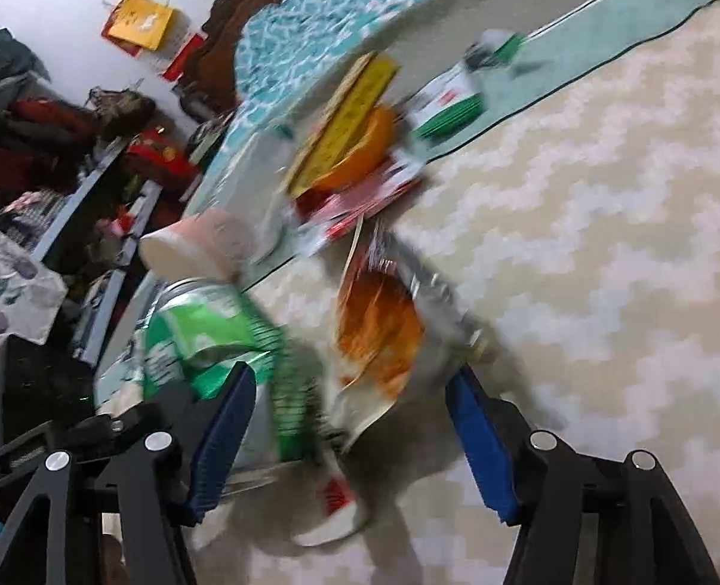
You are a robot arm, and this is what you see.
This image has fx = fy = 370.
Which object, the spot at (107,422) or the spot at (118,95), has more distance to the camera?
spot at (118,95)
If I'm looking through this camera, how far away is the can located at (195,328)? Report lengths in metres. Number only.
0.147
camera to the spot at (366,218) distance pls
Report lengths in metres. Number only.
0.195
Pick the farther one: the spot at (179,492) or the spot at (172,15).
spot at (172,15)
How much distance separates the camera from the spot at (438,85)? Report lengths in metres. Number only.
0.233
